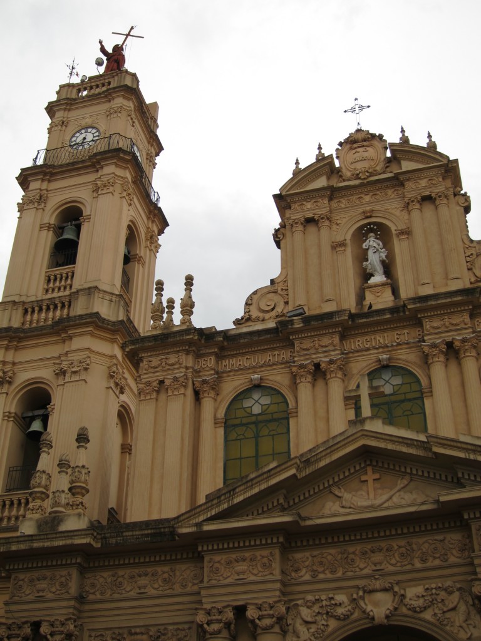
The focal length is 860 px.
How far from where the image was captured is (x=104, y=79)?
29.6 m

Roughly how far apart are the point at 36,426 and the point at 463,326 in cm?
1090

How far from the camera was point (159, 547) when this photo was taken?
1455 centimetres

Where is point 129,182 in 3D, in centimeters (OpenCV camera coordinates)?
(-338, -422, 2625)

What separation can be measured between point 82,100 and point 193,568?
62.8 feet

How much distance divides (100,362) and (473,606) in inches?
492

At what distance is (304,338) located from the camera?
1900cm

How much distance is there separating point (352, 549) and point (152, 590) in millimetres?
3445

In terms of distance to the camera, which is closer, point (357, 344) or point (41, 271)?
point (357, 344)

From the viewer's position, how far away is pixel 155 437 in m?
18.6

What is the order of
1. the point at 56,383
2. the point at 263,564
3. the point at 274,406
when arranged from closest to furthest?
the point at 263,564
the point at 274,406
the point at 56,383

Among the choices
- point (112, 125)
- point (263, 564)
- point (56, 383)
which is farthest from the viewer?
point (112, 125)

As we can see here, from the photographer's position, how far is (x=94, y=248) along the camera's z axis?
80.1 ft

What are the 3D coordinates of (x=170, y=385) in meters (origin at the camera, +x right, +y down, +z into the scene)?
(-1.57, 1.44, 19.09)

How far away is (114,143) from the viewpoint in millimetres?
26906

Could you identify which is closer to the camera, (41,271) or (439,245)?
(439,245)

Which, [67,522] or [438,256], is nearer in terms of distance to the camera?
[67,522]

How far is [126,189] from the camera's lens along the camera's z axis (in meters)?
25.9

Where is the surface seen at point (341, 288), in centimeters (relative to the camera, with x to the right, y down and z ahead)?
(238, -74, 2022)

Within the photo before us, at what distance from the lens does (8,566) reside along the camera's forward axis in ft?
49.2

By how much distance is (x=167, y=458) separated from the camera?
1802 cm

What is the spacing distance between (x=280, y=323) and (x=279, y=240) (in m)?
3.35

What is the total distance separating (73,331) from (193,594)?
403 inches
